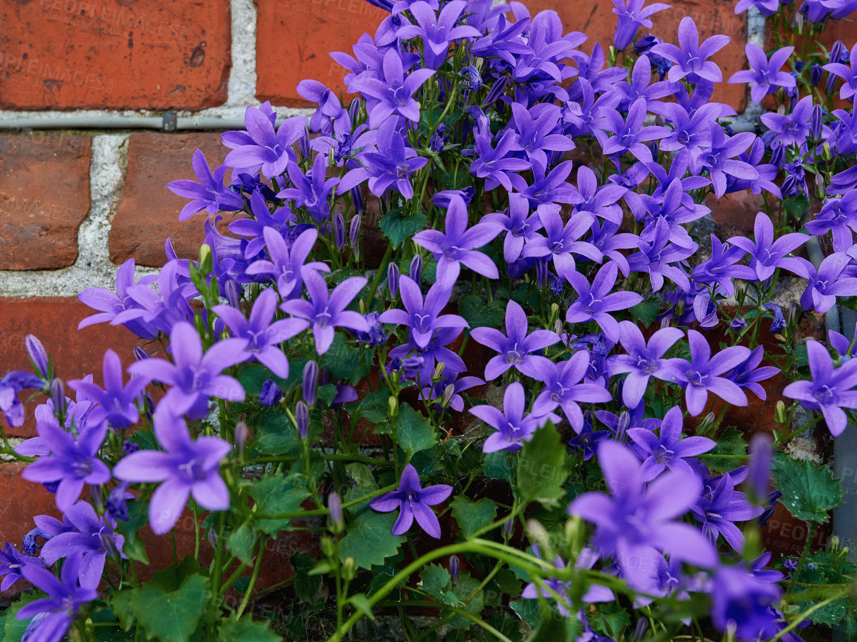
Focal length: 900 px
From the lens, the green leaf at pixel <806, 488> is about 0.552 meters away.
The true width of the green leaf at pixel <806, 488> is 0.034 meters.
